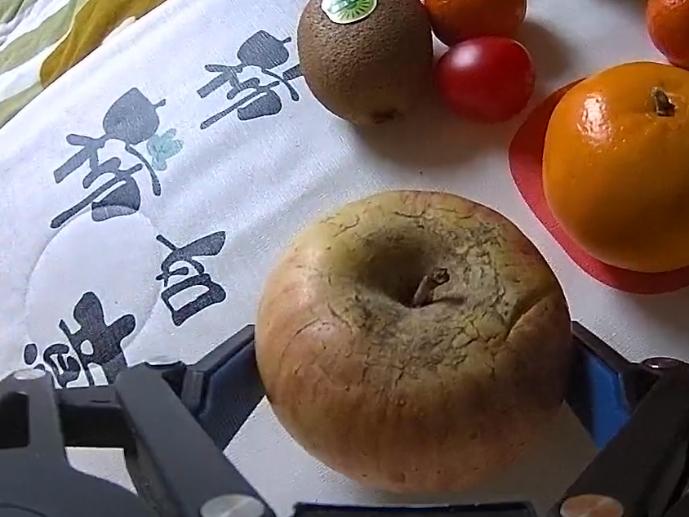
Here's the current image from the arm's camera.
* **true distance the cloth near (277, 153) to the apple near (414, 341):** 5.2 inches
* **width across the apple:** 2.5 inches
